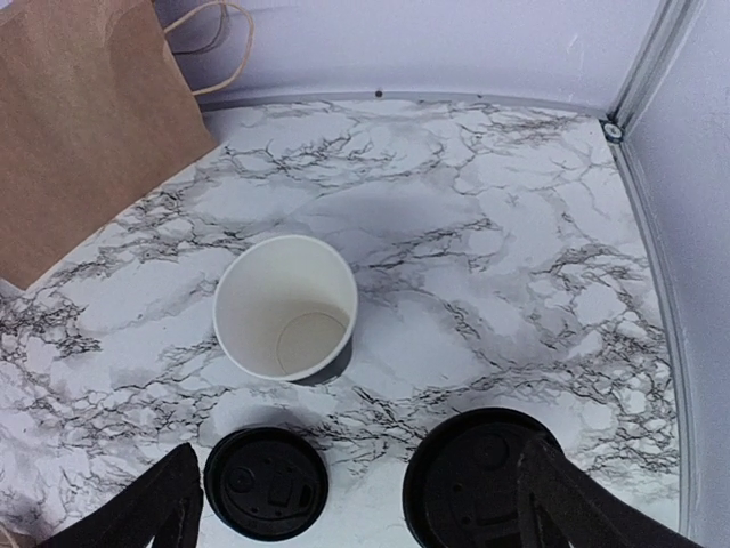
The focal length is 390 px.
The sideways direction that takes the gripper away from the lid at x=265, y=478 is right.
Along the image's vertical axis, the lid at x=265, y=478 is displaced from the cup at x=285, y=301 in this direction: down.
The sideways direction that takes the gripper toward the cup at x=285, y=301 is left.
